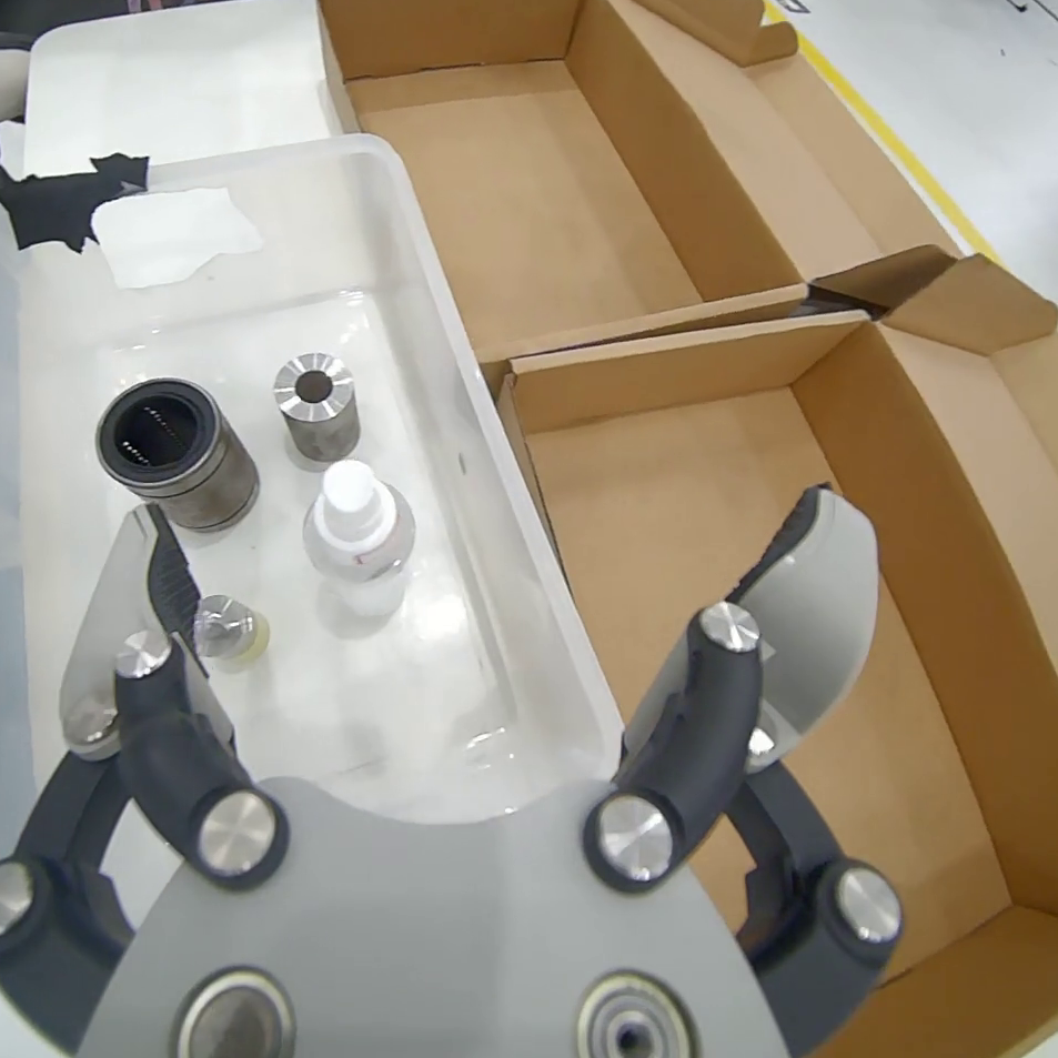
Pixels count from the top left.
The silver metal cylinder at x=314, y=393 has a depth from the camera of 27.0cm.
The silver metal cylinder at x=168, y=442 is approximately 4.7cm in width.
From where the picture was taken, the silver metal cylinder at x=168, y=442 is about 25.8cm away.
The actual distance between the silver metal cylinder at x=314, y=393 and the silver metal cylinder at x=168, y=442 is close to 7.4cm.
